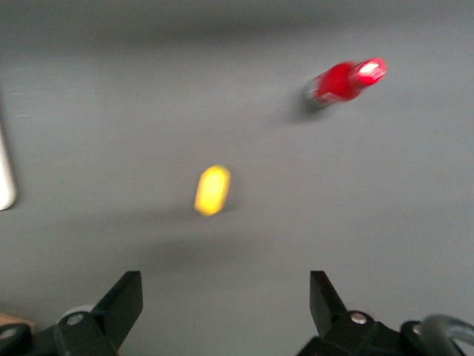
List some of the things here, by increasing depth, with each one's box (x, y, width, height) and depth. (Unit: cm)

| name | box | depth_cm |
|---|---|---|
| red bottle | [304, 58, 83, 50] | 34.1 |
| yellow capsule-shaped object | [194, 165, 37, 52] | 46.6 |
| white plastic object | [0, 125, 16, 86] | 48.6 |

